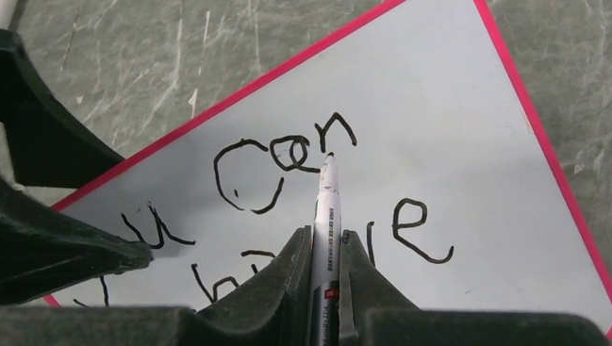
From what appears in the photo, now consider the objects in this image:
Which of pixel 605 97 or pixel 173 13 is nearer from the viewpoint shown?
pixel 605 97

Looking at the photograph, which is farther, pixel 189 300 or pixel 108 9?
pixel 108 9

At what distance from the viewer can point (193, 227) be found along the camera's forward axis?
0.28 m

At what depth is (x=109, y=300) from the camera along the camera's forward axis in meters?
0.30

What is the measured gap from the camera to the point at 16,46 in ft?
0.75

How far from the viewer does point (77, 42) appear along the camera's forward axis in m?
0.61

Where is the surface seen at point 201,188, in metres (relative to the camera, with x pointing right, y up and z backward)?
(-0.067, -0.010, -0.272)

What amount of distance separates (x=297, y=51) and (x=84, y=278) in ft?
1.07

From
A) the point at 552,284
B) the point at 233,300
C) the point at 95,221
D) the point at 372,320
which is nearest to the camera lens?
the point at 372,320

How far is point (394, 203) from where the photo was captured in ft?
0.86

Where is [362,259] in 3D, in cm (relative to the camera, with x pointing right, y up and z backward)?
(1.5, -2.3, -10.8)

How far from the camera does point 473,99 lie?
242 mm

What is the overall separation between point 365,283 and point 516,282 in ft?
0.73

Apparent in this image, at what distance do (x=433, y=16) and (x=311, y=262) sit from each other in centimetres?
17.8

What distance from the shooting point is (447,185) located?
25.5 centimetres

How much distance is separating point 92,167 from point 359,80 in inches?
7.19

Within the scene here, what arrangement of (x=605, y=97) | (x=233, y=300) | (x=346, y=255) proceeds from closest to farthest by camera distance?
(x=233, y=300)
(x=346, y=255)
(x=605, y=97)

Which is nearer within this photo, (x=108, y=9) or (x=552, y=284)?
(x=552, y=284)

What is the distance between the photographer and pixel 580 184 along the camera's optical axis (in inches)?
13.04

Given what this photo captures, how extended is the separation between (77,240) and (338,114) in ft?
0.52

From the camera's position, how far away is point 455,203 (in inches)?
10.11

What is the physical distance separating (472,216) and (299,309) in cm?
19.4

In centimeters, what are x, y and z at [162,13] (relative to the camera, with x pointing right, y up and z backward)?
(-18.8, 21.1, -56.8)
